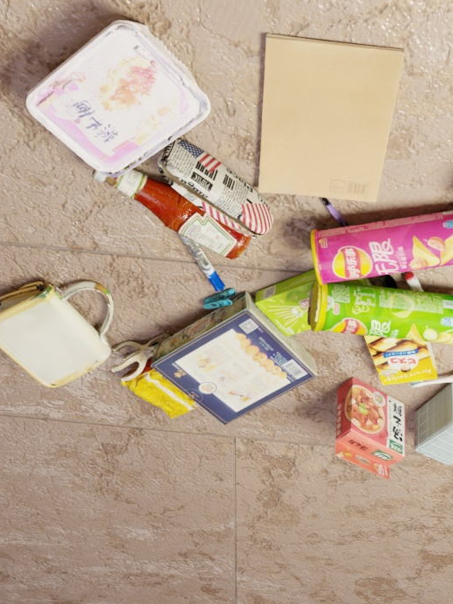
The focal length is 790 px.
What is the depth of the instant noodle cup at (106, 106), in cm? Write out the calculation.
Edge pixels: (66, 146), (175, 55)
Actual size: about 15.6 cm
Size in pixels = sqrt((175 - 66)^2 + (146 - 55)^2) = 142 px
Distance = focal length * actual size / size in pixels = 790 * 15.6 / 142 = 86.8 cm
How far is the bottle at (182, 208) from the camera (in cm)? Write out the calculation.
Edge pixels: (97, 171), (236, 257)
Actual size: about 20.4 cm
Size in pixels = sqrt((236 - 97)^2 + (257 - 171)^2) = 163 px
Distance = focal length * actual size / size in pixels = 790 * 20.4 / 163 = 98.9 cm
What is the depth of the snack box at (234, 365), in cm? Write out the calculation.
Edge pixels: (151, 364), (316, 374)
Actual size: about 24.9 cm
Size in pixels = sqrt((316 - 151)^2 + (374 - 364)^2) = 165 px
Distance = focal length * actual size / size in pixels = 790 * 24.9 / 165 = 119.2 cm
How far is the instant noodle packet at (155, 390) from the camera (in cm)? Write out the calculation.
Edge pixels: (123, 383), (195, 408)
Actual size: about 12.2 cm
Size in pixels = sqrt((195 - 123)^2 + (408 - 383)^2) = 76 px
Distance = focal length * actual size / size in pixels = 790 * 12.2 / 76 = 126.8 cm
